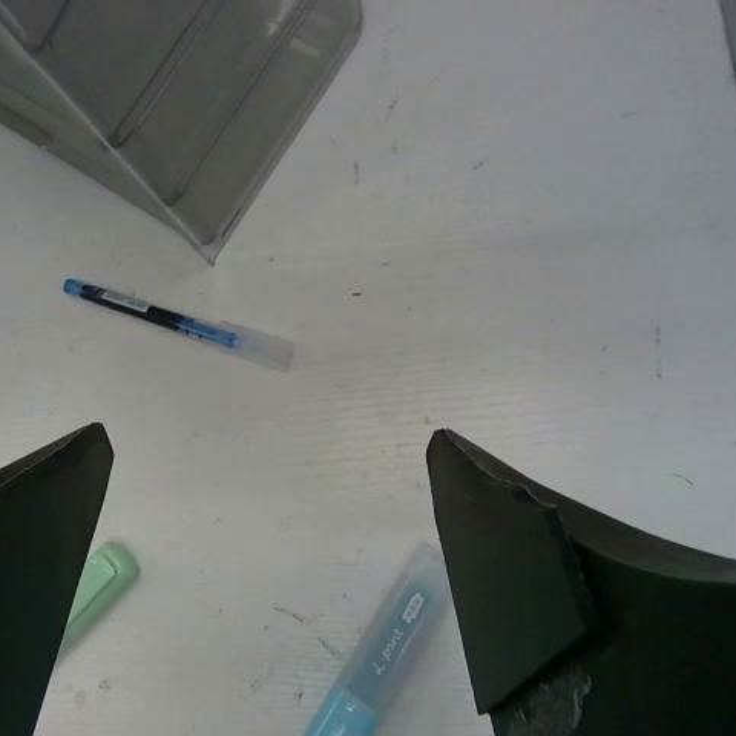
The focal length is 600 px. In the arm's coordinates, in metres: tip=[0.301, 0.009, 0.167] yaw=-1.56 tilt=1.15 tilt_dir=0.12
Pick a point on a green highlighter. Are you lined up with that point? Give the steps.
Green highlighter: pixel (111, 571)
Spot straight below the gripper: (353, 486)
Gap right in the picture ≈ -0.119 m
Gap up in the picture ≈ -0.042 m
Picture right, in the arm's axes = (cos(yaw), sin(yaw)) = (cos(-1.56), sin(-1.56)) = (0.011, -1.000)
Picture up, in the arm's axes = (-sin(yaw), cos(yaw)) = (1.000, 0.011)
Move = gap right × picture right + gap up × picture up = -0.119 × (0.011, -1.000) + (-0.042) × (1.000, 0.011) = (-0.043, 0.119) m
Goal = tip + move = (0.301, 0.009) + (-0.043, 0.119) = (0.258, 0.128) m
Length of the move = √((-0.043)² + 0.119²) = 0.127 m
Lined up (within 0.02 m)? 0.127 ≥ 0.02, so no
